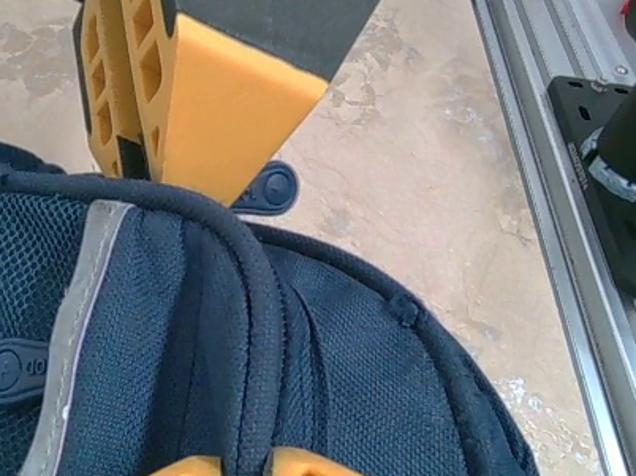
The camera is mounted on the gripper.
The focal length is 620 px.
Question: What distance separates the surface at <518, 124> from the camera? Spell it out.
Answer: Forty-six centimetres

Question: Say which is more distant from the camera: the surface at <26, 280> or the surface at <426, 78>.
Answer: The surface at <426, 78>

Question: Which would the camera see as farther away: the surface at <554, 158> or the surface at <133, 214>?
Answer: The surface at <554, 158>

Question: For this image, determine the depth of the surface at <568, 275>. Spell it out.
Answer: Thirty-seven centimetres

Question: Along the viewing direction, how far away is the surface at <121, 302>? Spell it out.
Answer: Eleven centimetres

Question: Please compute the straight-line distance between the surface at <518, 124> and the surface at <26, 280>. Spell it out.
Answer: Forty-one centimetres

